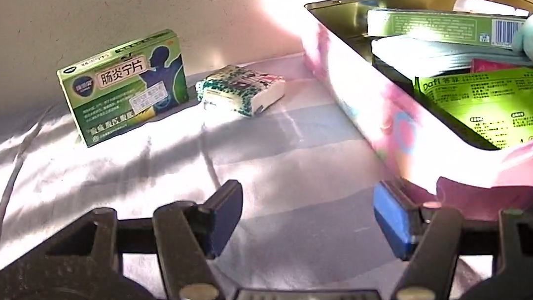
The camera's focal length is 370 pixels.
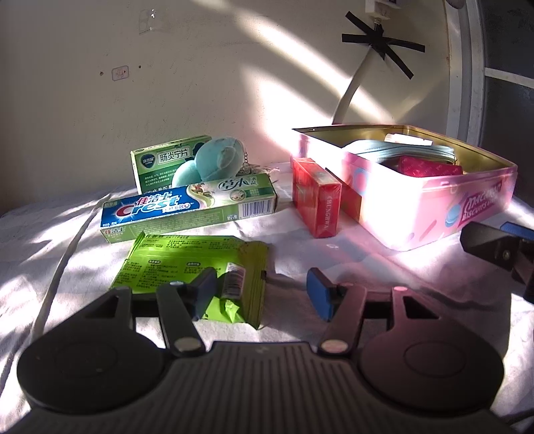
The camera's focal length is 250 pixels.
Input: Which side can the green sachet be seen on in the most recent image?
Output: Left
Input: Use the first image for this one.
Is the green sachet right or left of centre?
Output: Right
